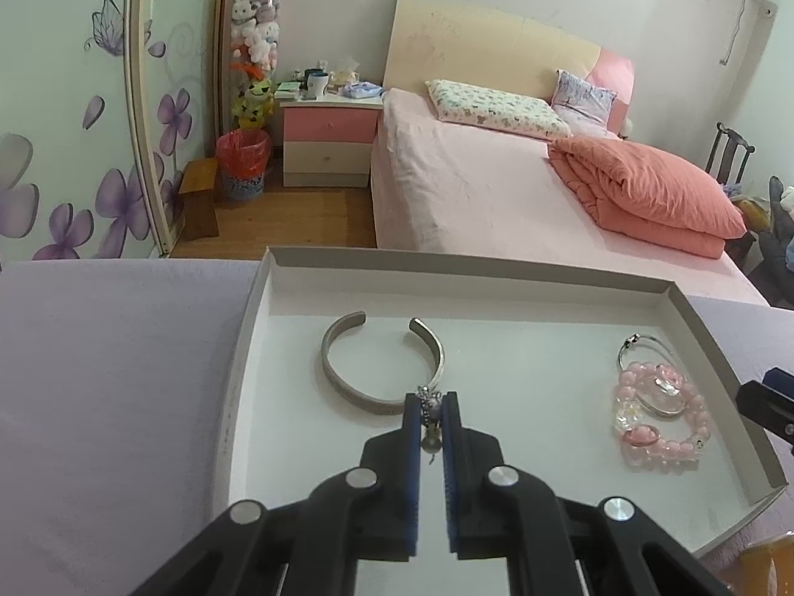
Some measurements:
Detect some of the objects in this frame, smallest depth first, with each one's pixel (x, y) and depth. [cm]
- silver bangle: [364, 401]; 18.1 cm
- pearl bracelet: [662, 389]; 22.7 cm
- pink folded quilt: [643, 192]; 96.4 cm
- wooden stool: [197, 191]; 120.2 cm
- red trash can: [243, 155]; 139.5 cm
- floral pillow: [454, 102]; 143.9 cm
- pink white nightstand: [328, 140]; 156.4 cm
- floral pillow: [586, 107]; 174.5 cm

